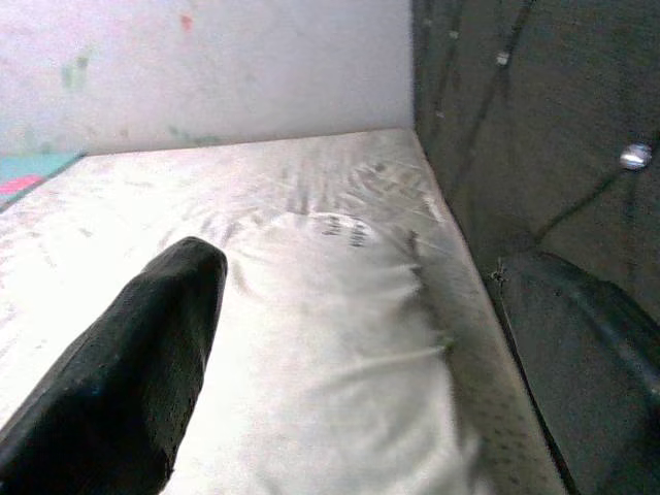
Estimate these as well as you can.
Work out how far the surface at [391, 162] is from the camera's viewpoint. Round it.

119 cm.

what is distance of the surface at [290, 331] to the camera
Round it.

That's 46 cm.

What distance separates the pillow at [331, 339] from the camera? Round it.

The pillow at [331, 339] sits about 45 cm away.

Find the depth of the surface at [619, 66]. Round it.

32 cm.

